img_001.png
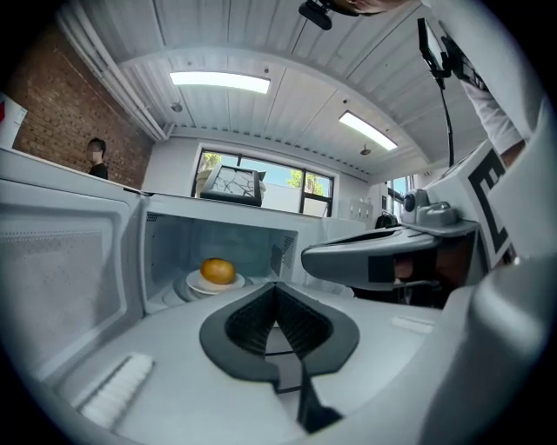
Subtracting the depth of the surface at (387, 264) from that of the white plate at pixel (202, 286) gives 0.2 meters.
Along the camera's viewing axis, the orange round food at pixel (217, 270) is 0.3 meters out.
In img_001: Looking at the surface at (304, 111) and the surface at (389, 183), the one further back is the surface at (389, 183).
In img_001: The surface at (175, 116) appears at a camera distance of 1.8 meters.
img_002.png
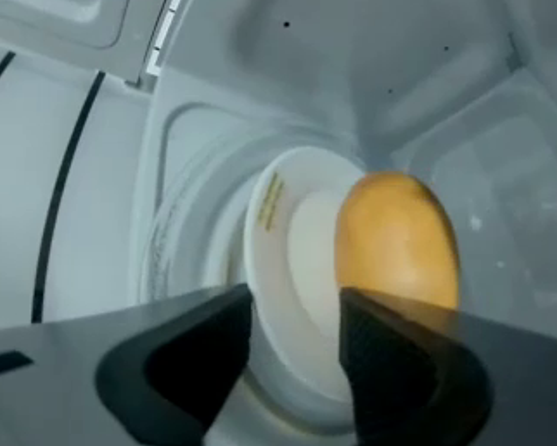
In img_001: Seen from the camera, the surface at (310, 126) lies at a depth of 2.1 meters.
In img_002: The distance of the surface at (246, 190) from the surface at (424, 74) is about 0.2 meters.
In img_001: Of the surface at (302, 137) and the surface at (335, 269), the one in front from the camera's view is the surface at (335, 269).
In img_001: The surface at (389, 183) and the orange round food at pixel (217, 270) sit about 5.3 meters from each other.
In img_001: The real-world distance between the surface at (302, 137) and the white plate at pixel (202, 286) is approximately 3.0 meters.
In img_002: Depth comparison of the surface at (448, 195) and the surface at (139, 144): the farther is the surface at (448, 195).
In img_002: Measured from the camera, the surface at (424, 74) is 0.2 meters away.
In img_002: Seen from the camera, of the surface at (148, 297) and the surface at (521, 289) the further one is the surface at (521, 289).
